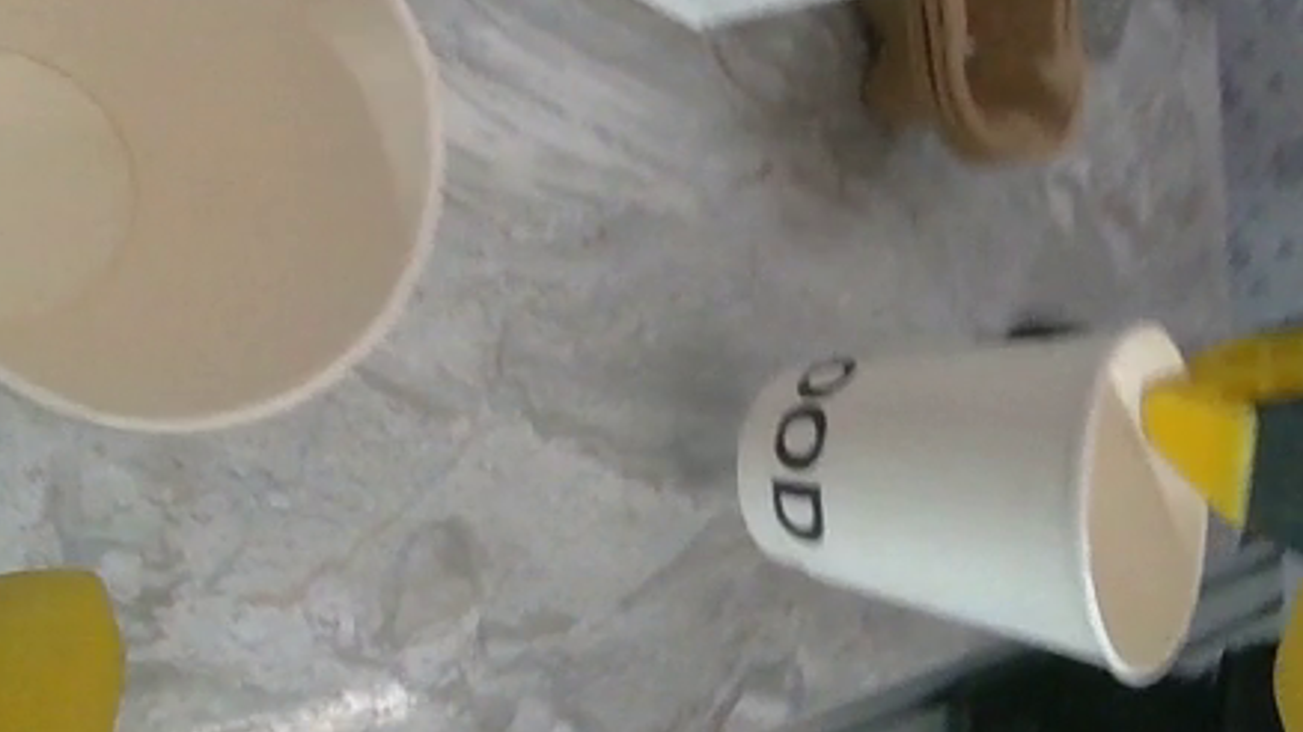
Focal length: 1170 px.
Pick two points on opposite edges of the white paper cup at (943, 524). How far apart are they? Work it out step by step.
Real size ≈ 12.3 cm
Endpoints: (759, 544), (1200, 498)
Size in pixels = √((1200 − 759)² + (544 − 498)²) = 443 px
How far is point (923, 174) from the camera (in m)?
0.51
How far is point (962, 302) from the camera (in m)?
0.52
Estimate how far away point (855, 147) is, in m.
0.47
